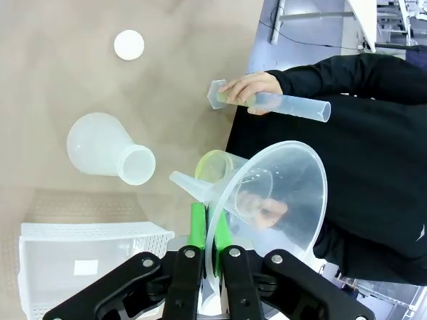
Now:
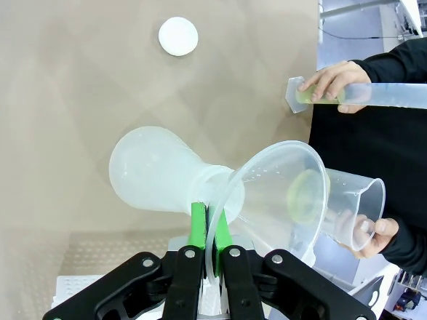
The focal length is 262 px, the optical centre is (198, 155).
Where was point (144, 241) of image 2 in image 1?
[88, 198]
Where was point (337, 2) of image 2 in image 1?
[300, 7]
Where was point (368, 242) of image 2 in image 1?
[259, 216]
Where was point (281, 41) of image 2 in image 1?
[216, 51]
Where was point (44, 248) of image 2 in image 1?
[14, 199]
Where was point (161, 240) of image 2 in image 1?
[101, 200]
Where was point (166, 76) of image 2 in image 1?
[116, 75]
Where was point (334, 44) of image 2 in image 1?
[289, 46]
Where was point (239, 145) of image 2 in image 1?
[168, 132]
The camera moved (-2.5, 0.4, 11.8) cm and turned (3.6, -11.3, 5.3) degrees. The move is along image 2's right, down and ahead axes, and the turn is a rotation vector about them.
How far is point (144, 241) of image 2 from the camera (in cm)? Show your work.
Match in image 1: (88, 198)
Lens distortion: too large to triangulate
Depth by eye ≈ 34.1 cm
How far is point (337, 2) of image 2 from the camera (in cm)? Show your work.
Match in image 1: (300, 7)
Lens distortion: too large to triangulate
Depth by eye ≈ 199.6 cm
